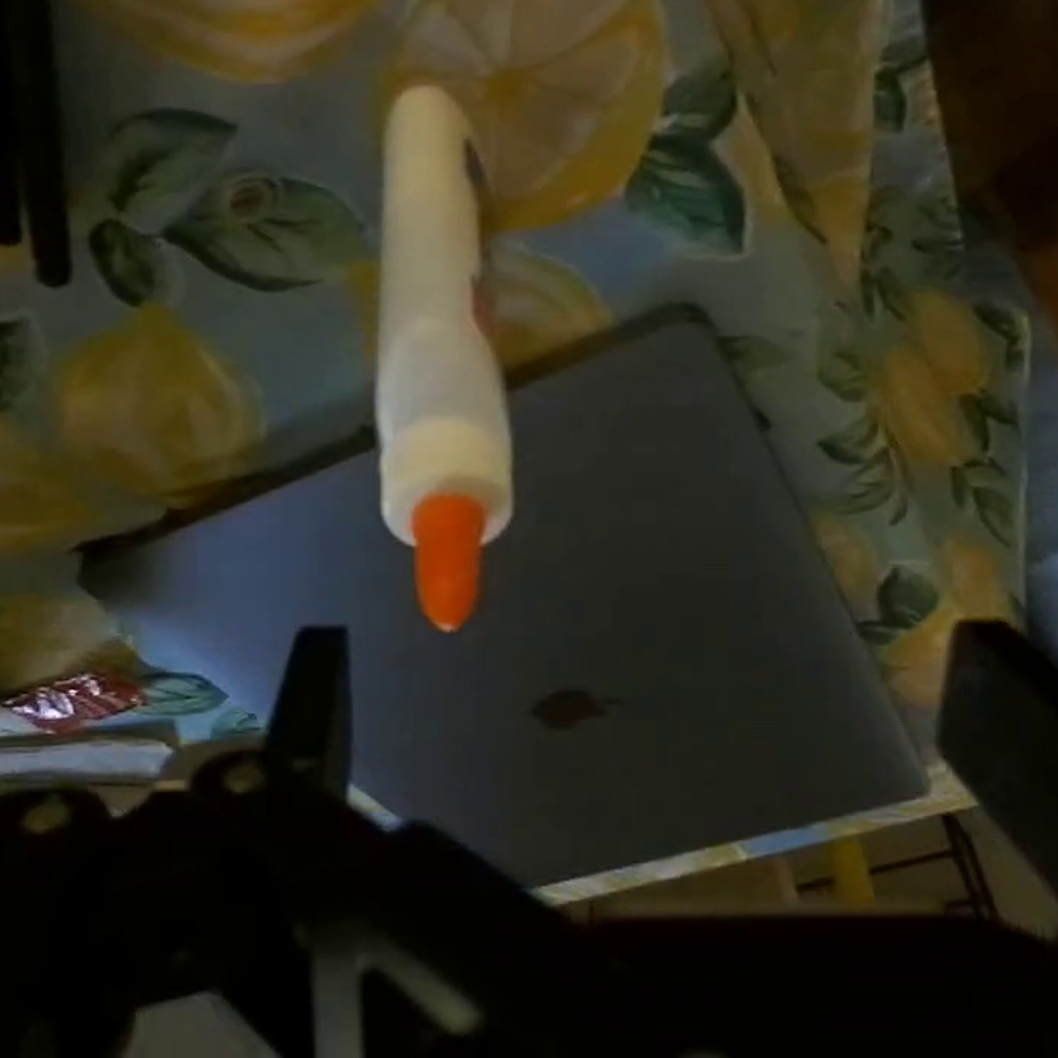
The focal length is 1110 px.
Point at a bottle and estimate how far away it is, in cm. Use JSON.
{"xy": [442, 383], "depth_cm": 22.6}
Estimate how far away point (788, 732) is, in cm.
52.4
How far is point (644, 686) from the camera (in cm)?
49.2
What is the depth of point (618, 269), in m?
0.326
